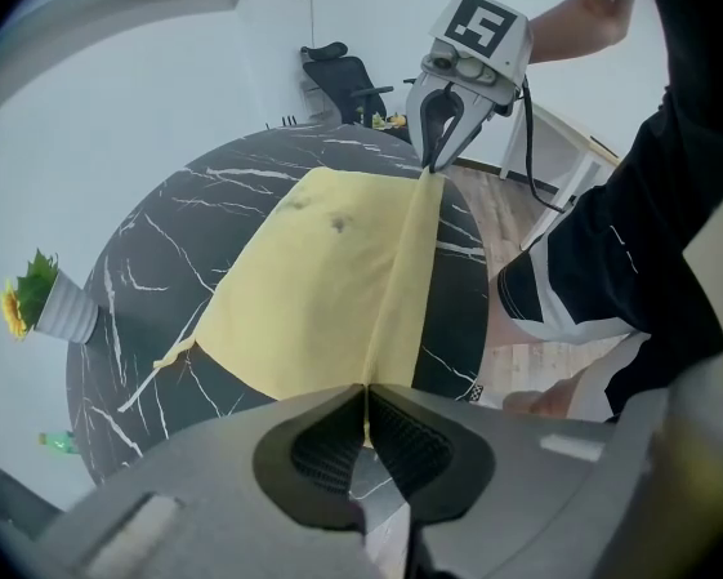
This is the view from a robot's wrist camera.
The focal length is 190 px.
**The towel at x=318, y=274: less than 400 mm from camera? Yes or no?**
Yes.

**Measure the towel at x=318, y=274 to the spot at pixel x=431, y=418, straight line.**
137 mm.

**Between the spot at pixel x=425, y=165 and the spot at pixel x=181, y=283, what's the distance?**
319 mm.

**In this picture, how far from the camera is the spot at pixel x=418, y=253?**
172 mm.

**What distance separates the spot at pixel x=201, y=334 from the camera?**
146 mm.

